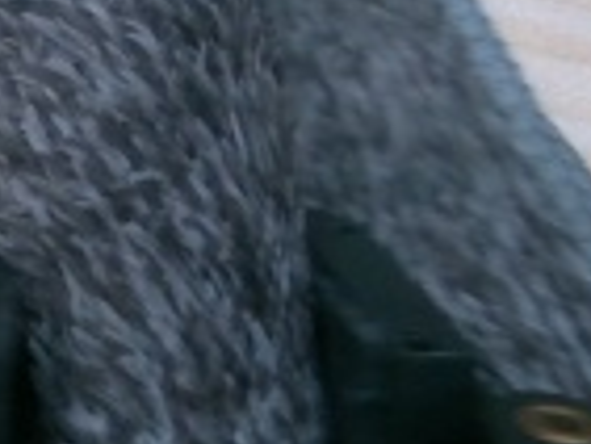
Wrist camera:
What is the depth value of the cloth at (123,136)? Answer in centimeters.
8.2
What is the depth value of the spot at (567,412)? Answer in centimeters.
7.5
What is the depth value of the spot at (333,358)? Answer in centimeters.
8.1
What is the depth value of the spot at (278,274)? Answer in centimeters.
8.4
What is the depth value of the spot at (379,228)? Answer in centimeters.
10.4
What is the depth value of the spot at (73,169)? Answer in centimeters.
8.0
